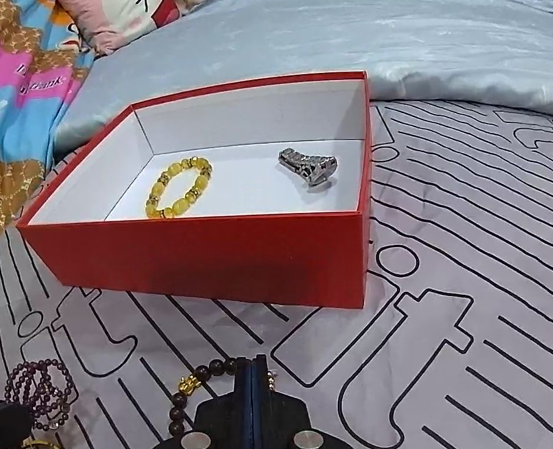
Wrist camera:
How much greater is the camera distance to the spot at pixel [71, 175] than to the spot at pixel [397, 361]?

4.0 inches more distance.

How much greater is the camera distance to the spot at pixel [276, 102] than to the spot at pixel [396, 298]?

4.7 inches more distance.

How much greater is the camera distance to the spot at pixel [545, 192] than to the spot at pixel [415, 341]?

2.3 inches more distance.

How far does the camera sit from the spot at pixel [459, 122]?

The spot at pixel [459, 122] sits about 12.3 inches away.

Measure how far the spot at pixel [545, 192] and the spot at pixel [71, 175] are from each other.

Straight line: 14.8 inches.

Estimate the distance that separates the spot at pixel [415, 341] and the spot at pixel [459, 122].

Around 9.4 inches.

